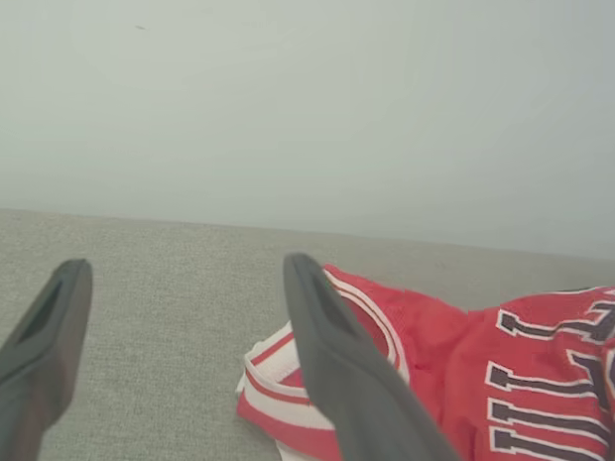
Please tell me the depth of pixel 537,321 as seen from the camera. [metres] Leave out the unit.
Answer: 0.290
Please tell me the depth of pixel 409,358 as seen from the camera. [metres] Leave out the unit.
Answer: 0.296
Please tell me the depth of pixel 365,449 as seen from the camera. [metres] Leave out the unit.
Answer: 0.069
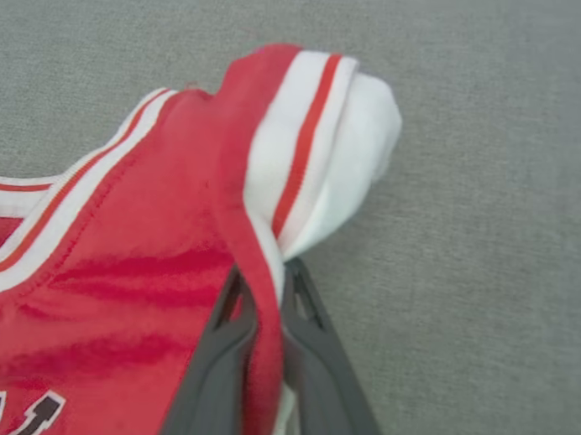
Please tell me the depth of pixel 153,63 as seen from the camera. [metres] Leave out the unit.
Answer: 0.247
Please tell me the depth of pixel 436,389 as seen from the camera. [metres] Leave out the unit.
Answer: 0.171
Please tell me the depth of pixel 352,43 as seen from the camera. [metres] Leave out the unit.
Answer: 0.254
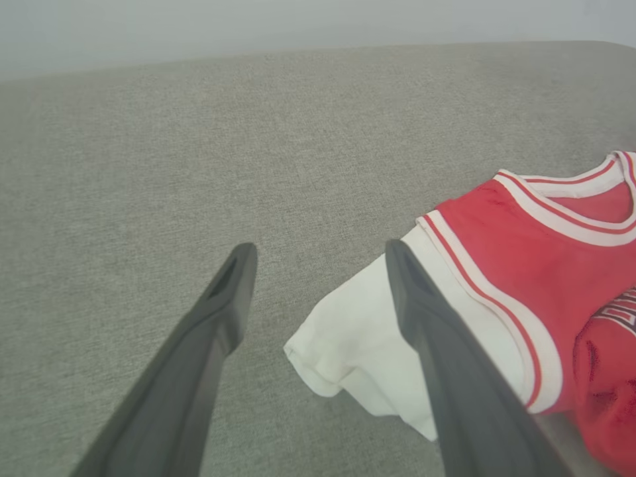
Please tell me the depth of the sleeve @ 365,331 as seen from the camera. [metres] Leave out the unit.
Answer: 0.187
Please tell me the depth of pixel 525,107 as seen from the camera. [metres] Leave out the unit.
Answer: 0.317
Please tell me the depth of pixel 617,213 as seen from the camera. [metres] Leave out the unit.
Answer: 0.237
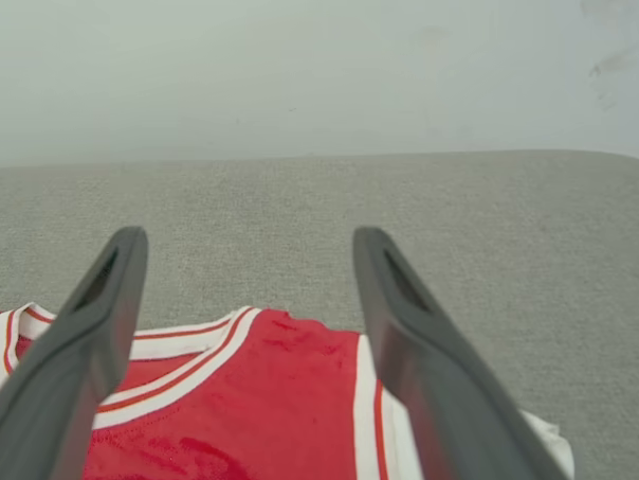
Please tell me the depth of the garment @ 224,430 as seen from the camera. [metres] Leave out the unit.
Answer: 0.236
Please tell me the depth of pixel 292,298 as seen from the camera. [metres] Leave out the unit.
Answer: 0.323
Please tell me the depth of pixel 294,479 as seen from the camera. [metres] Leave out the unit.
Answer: 0.223
